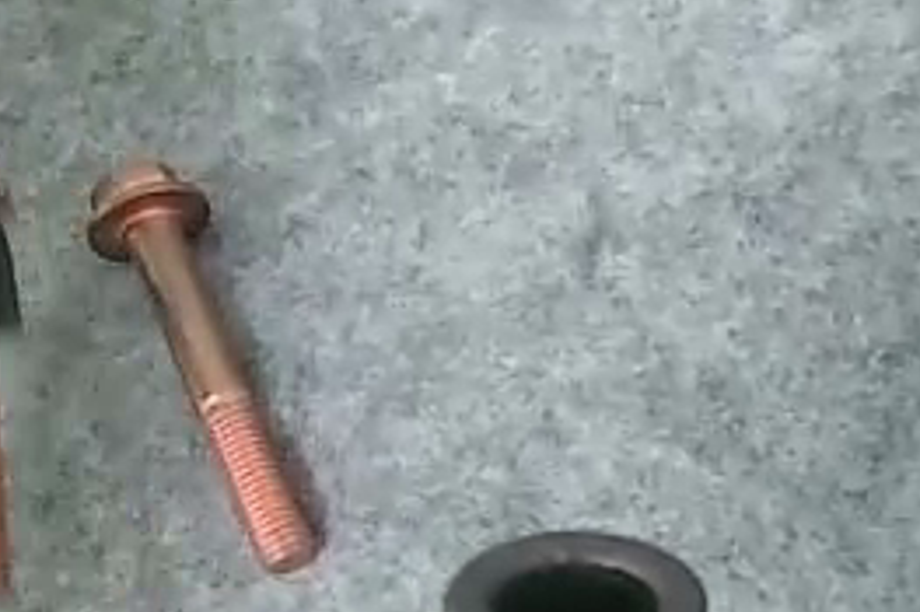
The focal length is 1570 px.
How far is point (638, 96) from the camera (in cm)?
26.1
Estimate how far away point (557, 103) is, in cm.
26.5
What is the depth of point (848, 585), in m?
0.228
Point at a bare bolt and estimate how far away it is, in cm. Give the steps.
Position in the image: (152, 211)
Opposite edges: (121, 169), (317, 536)
Apparent size = sqrt((317 - 121)^2 + (536 - 169)^2) = 416 px
Real size: about 7.2 cm
Depth = focal length * real size / apparent size = 1570 * 7.2 / 416 = 27.2 cm
